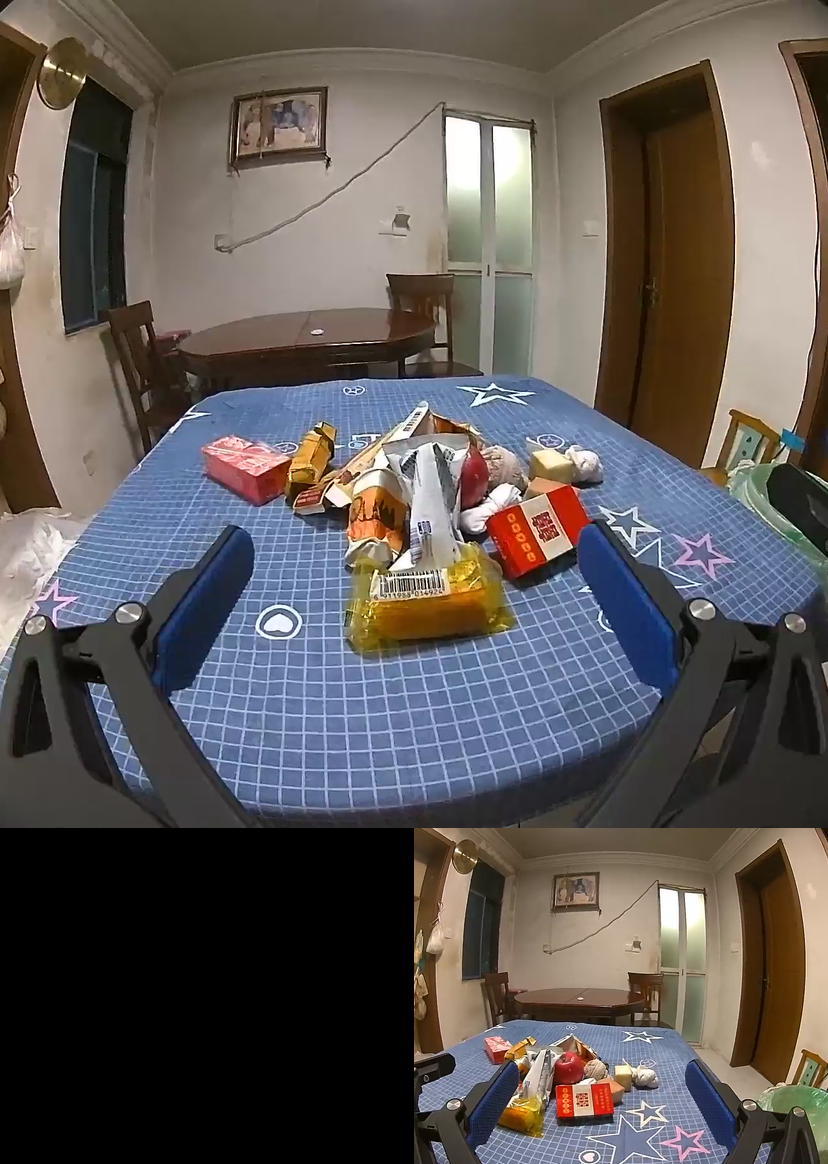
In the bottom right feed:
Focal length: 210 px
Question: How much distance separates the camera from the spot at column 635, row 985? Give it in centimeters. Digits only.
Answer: 239.2

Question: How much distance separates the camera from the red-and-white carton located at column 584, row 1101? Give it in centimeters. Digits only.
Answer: 27.0

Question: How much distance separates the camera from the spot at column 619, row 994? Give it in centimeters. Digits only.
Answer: 190.2

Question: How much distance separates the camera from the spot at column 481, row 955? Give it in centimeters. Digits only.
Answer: 179.9

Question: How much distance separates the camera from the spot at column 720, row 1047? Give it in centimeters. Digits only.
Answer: 234.4

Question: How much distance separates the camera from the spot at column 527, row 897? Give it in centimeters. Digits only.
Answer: 226.1

